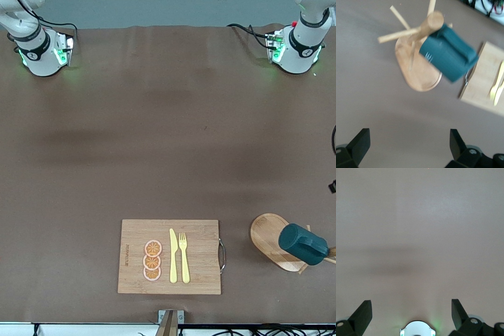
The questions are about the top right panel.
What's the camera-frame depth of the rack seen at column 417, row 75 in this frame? 49.0 centimeters
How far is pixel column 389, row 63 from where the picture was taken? 47.0 centimeters
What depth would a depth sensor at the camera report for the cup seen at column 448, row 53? 23.9 centimeters
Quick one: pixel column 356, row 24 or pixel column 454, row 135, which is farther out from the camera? Pixel column 356, row 24
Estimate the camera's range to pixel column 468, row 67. 24.1 centimeters
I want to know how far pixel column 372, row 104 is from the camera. 48.3 centimeters
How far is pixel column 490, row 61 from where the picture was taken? 53.1 centimeters
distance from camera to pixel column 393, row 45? 46.3 centimeters
